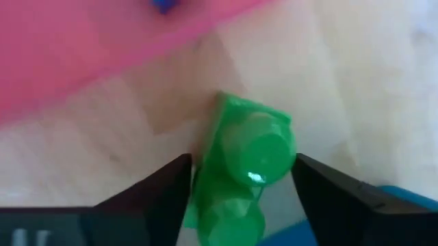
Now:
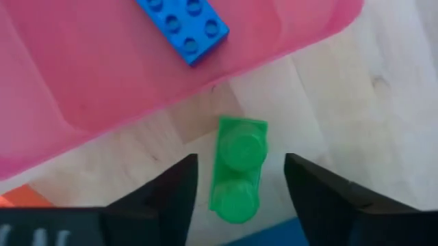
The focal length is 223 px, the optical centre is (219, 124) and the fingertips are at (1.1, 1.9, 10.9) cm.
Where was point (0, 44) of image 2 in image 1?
out of view
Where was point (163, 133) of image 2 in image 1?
[121, 119]
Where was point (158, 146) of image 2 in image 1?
[115, 139]
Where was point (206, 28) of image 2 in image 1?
out of view
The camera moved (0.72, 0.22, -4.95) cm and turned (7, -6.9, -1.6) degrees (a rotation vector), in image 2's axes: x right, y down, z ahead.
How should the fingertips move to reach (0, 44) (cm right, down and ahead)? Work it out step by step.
Same point in image 1: out of view, so can't triangulate
Depth: about 14.2 cm
Right of the camera: about -14.1 cm
Down from the camera: about -5.1 cm
Offset = (right, down, depth) - fingertips = (-14.1, -5.1, 14.2) - (1.1, 1.9, 10.9) = (-15.2, -7.0, 3.3) cm
Is that point where the fingertips would close? no
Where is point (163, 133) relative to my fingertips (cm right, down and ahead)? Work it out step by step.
Same point in image 1: (121, 119)
Lens distortion: small
Corrected for the turn = (121, 119) rotated by (-7, 6.9, 1.6) degrees = (151, 144)
Disparity in x = 151 - 163 = -12 px
Pixels from centre = 151 - 219 = -68 px
Depth = (focal length * move right - pixels from centre * move ahead) / disparity = (223 * 0.72 - (-68) * (-4.95)) / (-12) = (160.56 - 336.6) / (-12) = -176.04 / (-12) = 14.7 cm
Right of the camera = (x - centre x) * depth / focal length = (163 - 219) * 14.7 / 223 = -3.7 cm
Down from the camera = (y - centre y) * depth / focal length = (133 - 124) * 14.7 / 223 = 0.6 cm
Offset = (right, down, depth) - fingertips = (-3.7, 0.6, 14.7) - (1.1, 1.9, 10.9) = (-4.8, -1.3, 3.8) cm
Is that point where the fingertips would close? no
